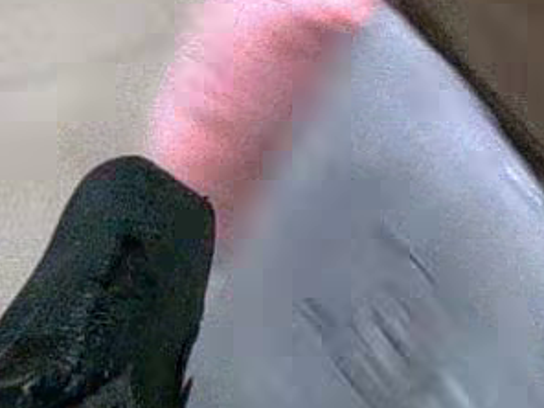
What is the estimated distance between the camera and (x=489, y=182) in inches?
13.52

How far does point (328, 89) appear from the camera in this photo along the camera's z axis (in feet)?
1.421

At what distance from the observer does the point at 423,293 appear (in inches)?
12.98

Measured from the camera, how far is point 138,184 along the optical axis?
0.295ft

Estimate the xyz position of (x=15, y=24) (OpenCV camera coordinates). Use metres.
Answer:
(-0.328, -0.232, 0.981)

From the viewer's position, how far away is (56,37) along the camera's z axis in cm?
96.5

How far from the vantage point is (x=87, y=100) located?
90.0cm

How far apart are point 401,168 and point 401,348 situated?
8.9 cm

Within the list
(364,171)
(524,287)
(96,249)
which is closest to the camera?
(96,249)

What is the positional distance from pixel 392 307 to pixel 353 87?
0.449ft

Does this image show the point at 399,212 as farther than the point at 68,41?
No

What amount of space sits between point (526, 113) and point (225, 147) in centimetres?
27.9

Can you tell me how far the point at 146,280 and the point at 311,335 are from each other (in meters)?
0.304

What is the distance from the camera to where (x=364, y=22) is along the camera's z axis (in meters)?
0.445

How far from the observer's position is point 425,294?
1.079 feet

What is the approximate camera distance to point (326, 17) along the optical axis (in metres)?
0.481

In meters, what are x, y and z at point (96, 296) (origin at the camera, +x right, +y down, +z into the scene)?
(-0.015, 0.008, 0.069)

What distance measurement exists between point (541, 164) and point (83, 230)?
0.341 metres

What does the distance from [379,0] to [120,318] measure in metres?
0.471

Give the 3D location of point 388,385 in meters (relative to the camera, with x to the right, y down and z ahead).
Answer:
(0.053, 0.080, 0.334)

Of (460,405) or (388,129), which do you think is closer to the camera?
(460,405)

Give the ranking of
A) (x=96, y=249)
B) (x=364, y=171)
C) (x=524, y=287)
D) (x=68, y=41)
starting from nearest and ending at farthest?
(x=96, y=249) < (x=524, y=287) < (x=364, y=171) < (x=68, y=41)

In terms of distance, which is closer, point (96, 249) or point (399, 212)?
point (96, 249)
